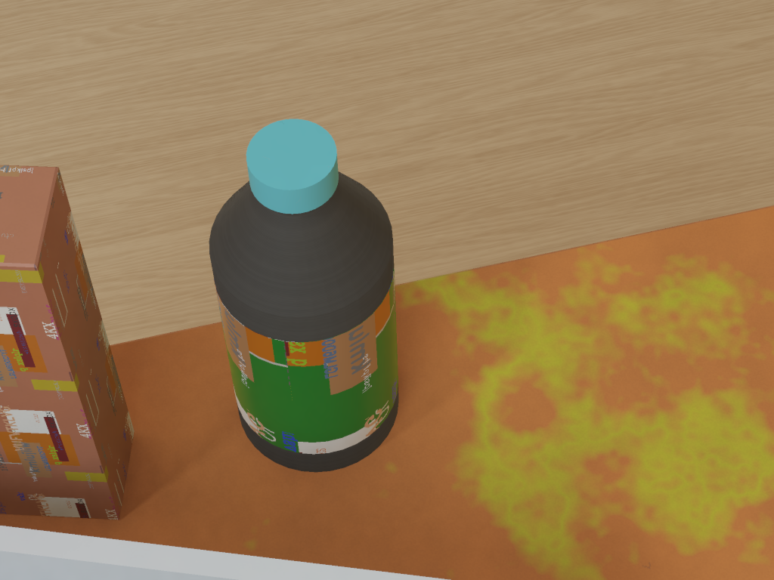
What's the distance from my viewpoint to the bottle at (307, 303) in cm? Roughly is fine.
It's roughly 61 cm from the lens.
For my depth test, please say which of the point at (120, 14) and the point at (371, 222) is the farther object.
It's the point at (120, 14).
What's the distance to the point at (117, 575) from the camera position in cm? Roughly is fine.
The depth is 61 cm.
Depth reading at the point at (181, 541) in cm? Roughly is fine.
Estimated at 69 cm.
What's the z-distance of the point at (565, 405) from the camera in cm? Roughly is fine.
Roughly 72 cm.
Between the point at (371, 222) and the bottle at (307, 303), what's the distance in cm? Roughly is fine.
It comes to 4 cm.
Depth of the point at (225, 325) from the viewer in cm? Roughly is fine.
Looks like 65 cm.
